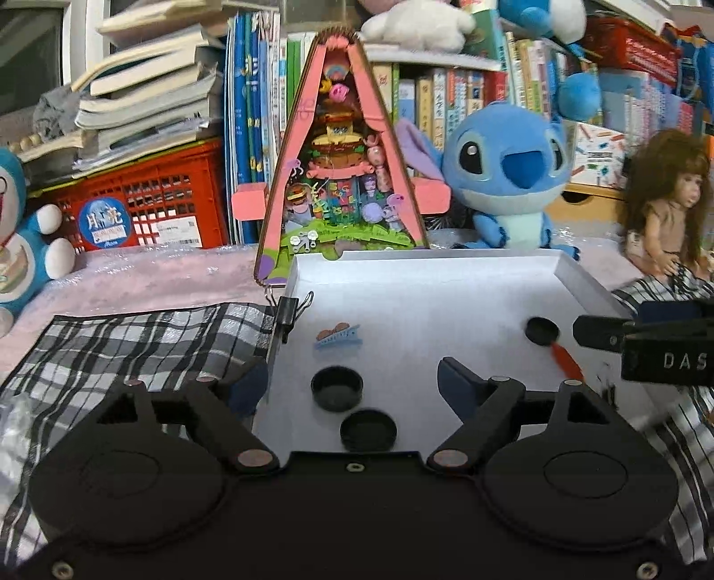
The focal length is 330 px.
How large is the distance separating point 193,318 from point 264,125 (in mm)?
232

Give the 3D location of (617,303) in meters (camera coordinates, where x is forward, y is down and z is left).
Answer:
(0.241, 0.021, -0.247)

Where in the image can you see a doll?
[664, 209]

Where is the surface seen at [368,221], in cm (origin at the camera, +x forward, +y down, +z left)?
(32.3, -5.8, -1.4)

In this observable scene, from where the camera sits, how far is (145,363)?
0.226 metres

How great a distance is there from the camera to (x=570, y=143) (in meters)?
0.392

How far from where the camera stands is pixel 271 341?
217mm

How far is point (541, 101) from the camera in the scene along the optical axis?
401mm

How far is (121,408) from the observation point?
0.242 feet

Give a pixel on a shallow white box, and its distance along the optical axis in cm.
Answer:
(447, 268), 32.5 cm

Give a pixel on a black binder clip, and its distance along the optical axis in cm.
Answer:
[288, 313], 24.5 cm

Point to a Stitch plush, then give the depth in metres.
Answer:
(508,179), 0.292 metres

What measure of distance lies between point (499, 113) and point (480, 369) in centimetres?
25.0

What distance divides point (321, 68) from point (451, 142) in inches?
6.41

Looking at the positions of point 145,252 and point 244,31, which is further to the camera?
point 145,252

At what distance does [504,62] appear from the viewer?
35.7cm

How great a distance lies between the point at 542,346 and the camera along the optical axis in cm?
24.4

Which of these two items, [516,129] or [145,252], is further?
[145,252]

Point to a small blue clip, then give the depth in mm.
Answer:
[337, 337], 252 mm

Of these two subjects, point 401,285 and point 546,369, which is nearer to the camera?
point 546,369

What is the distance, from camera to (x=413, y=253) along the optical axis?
12.76 inches

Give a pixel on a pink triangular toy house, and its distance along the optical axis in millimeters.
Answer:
[339, 179], 306 millimeters

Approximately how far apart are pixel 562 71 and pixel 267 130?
1.512ft
